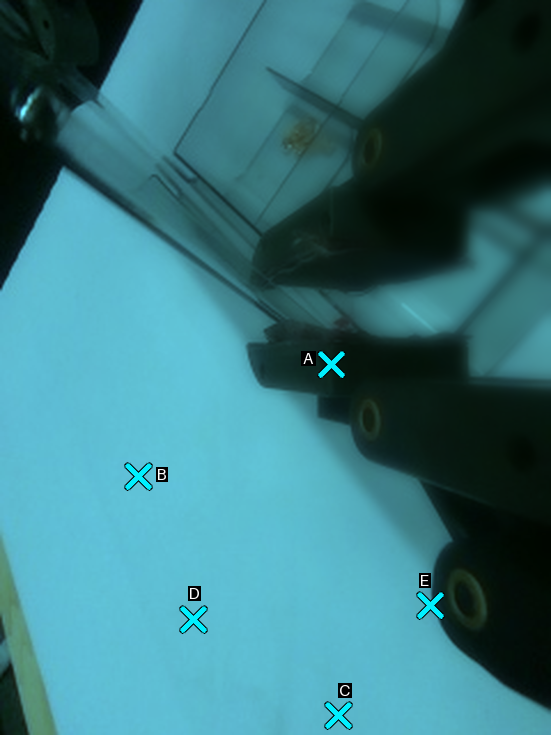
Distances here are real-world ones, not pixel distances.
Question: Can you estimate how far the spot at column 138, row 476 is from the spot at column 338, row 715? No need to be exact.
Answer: 16 cm.

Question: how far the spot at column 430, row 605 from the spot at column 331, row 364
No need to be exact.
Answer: 14 cm.

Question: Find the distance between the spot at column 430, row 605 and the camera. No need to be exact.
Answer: 18 cm.

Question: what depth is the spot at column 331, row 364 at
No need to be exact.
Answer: 8 cm.

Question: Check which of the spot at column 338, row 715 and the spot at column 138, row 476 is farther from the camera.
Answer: The spot at column 138, row 476.

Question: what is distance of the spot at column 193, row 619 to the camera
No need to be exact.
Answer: 25 cm.

